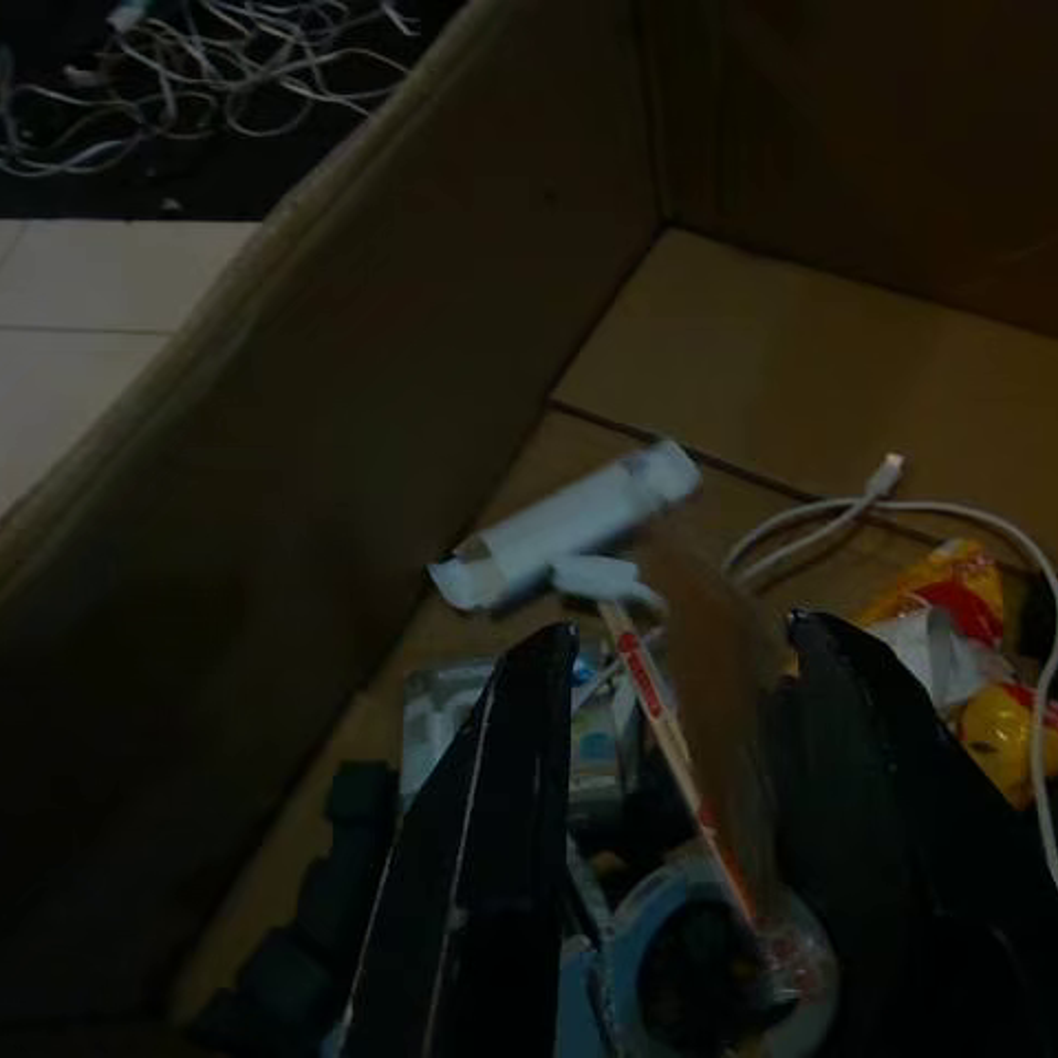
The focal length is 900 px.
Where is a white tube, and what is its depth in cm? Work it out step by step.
Position in the image: (578, 519)
Edge pixels: (442, 593), (691, 460)
Apparent size = √((691 − 442)² + (593 − 460)²) = 282 px
True size ≈ 12.1 cm
Distance = focal length × true size / apparent size = 900 × 12.1 / 282 = 38.6 cm
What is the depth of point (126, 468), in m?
0.232
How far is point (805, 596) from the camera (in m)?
0.366
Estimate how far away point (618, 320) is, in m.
0.453
